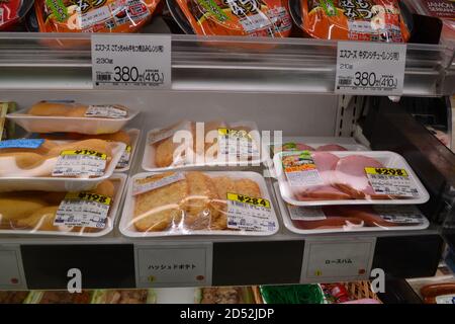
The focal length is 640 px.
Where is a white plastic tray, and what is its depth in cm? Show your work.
Location: (131, 199)
Edges: (121, 218), (269, 199)
Size in pixels = √((269 − 121)² + (218 − 199)²) = 149 px
Real size ≈ 18.5 cm
Distance = focal length × real size ÷ size in pixels = 640 × 18.5 ÷ 149 = 79.5 cm
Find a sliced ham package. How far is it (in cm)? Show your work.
Location: (347, 179)
Edges: (276, 173), (424, 187)
Size in pixels = √((424 − 276)² + (187 − 173)²) = 149 px
Real size ≈ 19.3 cm
Distance = focal length × real size ÷ size in pixels = 640 × 19.3 ÷ 149 = 82.9 cm
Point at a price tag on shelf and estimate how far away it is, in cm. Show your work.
Location: (131, 62)
Edges: (92, 61), (170, 62)
Size in pixels = √((170 − 92)² + (62 − 61)²) = 78 px
Real size ≈ 8.6 cm
Distance = focal length × real size ÷ size in pixels = 640 × 8.6 ÷ 78 = 70.6 cm
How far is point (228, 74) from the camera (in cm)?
73.8
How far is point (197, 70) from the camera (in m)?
0.729
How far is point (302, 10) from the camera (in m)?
0.828
